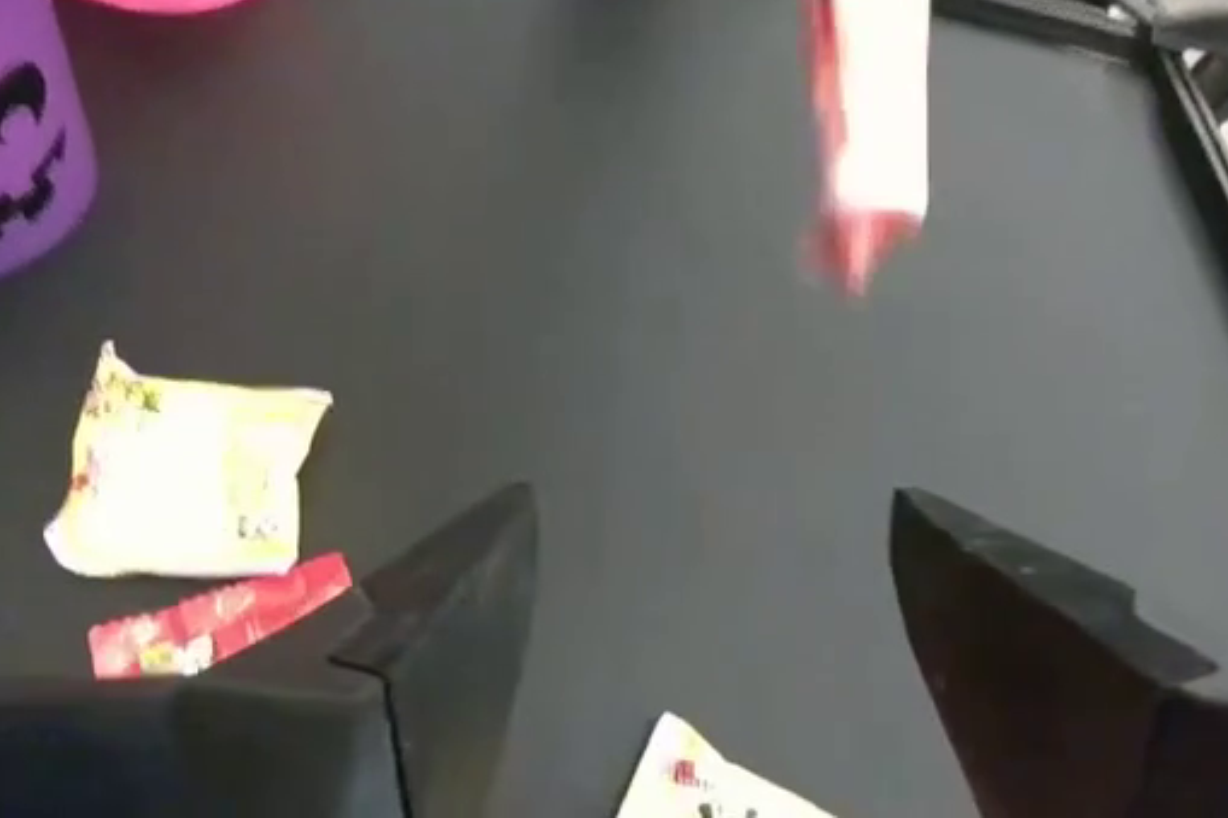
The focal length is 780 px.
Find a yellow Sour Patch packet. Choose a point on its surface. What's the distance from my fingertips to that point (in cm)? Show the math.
Where the fingertips would meet: at (725, 521), depth ≈ 10.9 cm
Yellow Sour Patch packet: at (189, 445), depth ≈ 25.4 cm
Ahead = object depth - fingertip depth = 25.4 - 10.9 = 14.5 cm
Right of the fingertips ≈ -16.1 cm
Down from the fingertips ≈ 0.0 cm
Distance = √(ahead² + right² + down²) = √(14.5² + (-16.1)² + 0.0²) = 21.7 cm
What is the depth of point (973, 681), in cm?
8.3
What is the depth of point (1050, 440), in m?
0.357
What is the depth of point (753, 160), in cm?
40.5
